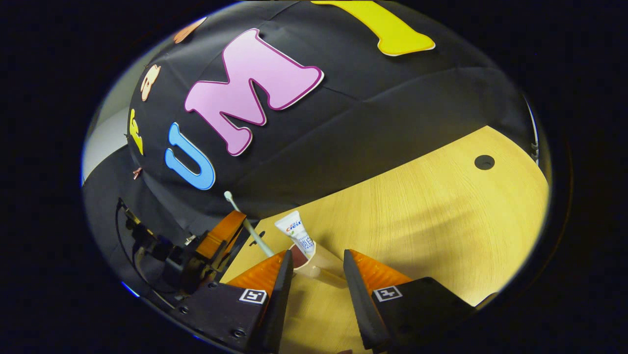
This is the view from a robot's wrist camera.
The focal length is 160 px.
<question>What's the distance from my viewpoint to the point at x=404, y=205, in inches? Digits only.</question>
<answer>12.0</answer>
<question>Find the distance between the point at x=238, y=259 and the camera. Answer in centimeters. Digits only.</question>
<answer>60.9</answer>
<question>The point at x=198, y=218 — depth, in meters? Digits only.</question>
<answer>0.795</answer>
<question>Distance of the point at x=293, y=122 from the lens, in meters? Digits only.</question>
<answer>0.376</answer>
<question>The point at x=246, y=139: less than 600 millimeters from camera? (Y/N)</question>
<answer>Y</answer>
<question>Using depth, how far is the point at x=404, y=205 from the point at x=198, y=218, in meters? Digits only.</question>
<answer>1.096</answer>
